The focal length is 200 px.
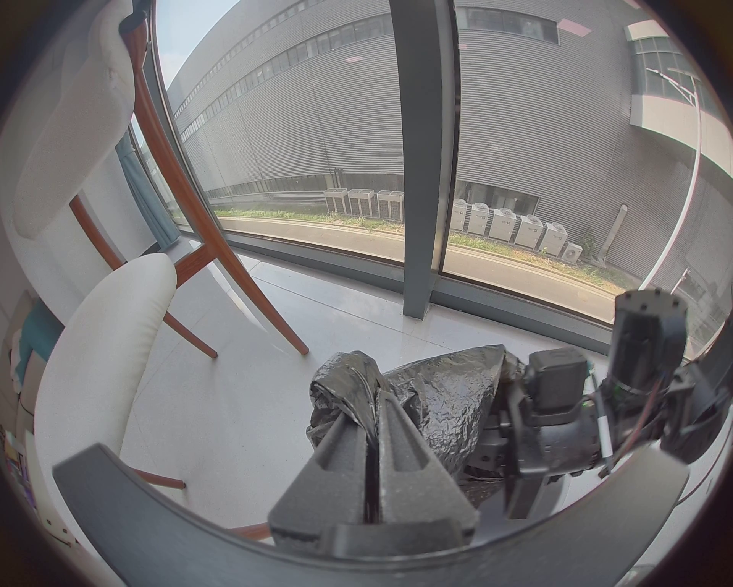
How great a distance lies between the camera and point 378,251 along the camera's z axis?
2.302 feet

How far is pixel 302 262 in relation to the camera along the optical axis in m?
0.81

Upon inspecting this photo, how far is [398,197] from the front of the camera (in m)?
0.53

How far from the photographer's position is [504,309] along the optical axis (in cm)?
49.5

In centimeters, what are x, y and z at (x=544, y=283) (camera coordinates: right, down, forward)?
(52.6, -3.4, 46.4)

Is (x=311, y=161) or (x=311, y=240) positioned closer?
(x=311, y=161)

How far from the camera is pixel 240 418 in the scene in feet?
1.38

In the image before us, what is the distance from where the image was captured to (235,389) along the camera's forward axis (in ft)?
1.57

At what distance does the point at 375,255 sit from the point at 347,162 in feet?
1.08

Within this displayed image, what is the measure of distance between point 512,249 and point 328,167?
598 millimetres

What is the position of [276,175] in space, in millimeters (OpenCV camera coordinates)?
(-360, -473, 665)

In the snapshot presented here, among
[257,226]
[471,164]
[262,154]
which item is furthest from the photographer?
[257,226]

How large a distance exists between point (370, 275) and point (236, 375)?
0.54 metres

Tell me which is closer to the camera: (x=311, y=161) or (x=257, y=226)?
(x=311, y=161)

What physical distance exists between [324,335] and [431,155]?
20.49 inches

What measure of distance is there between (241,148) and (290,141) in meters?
0.33

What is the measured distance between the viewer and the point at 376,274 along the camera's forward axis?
656 mm

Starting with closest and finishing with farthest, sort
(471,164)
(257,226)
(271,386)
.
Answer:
(471,164) → (271,386) → (257,226)

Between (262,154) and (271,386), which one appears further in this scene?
(262,154)

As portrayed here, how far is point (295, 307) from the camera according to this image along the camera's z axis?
2.210ft

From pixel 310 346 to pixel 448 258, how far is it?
1.622ft

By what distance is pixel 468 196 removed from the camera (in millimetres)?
429

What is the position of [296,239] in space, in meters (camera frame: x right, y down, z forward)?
(-0.327, -0.257, 0.868)
